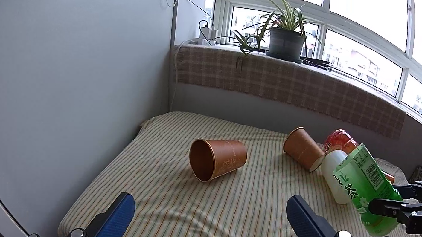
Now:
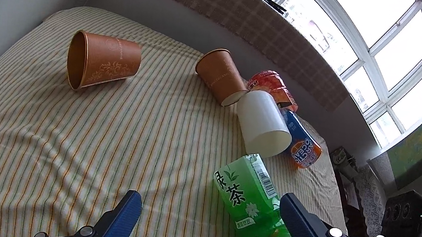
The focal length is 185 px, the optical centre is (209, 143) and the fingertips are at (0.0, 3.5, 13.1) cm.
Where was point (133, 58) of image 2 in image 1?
[242, 153]
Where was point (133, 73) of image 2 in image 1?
[243, 163]
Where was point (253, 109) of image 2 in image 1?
[333, 168]
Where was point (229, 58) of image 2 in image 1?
[305, 133]
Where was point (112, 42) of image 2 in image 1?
[225, 144]
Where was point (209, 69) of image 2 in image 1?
[294, 146]
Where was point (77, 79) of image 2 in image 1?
[207, 174]
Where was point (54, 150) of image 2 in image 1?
[200, 223]
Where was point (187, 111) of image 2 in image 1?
[287, 183]
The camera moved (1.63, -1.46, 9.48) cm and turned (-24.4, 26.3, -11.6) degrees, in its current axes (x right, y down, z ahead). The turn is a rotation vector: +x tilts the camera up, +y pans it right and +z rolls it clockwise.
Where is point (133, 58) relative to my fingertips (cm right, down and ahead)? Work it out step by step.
Match in image 1: (242, 153)
Lens distortion: too large to triangulate
Depth by eye ≈ 19.6 cm
Right of the camera ≈ -9.3 cm
Down from the camera ≈ -10.5 cm
Offset = (right, down, depth) − fingertips = (-9.3, -10.5, 19.6) − (0.0, 3.5, 13.1) = (-9.3, -14.0, 6.5) cm
Is that point where the fingertips would close? no
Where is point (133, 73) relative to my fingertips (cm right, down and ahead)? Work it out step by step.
Match in image 1: (243, 163)
Lens distortion: too large to triangulate
Depth by eye ≈ 21.1 cm
Right of the camera ≈ -9.7 cm
Down from the camera ≈ -9.1 cm
Offset = (right, down, depth) − fingertips = (-9.7, -9.1, 21.1) − (0.0, 3.5, 13.1) = (-9.7, -12.6, 8.0) cm
Is that point where the fingertips would close? no
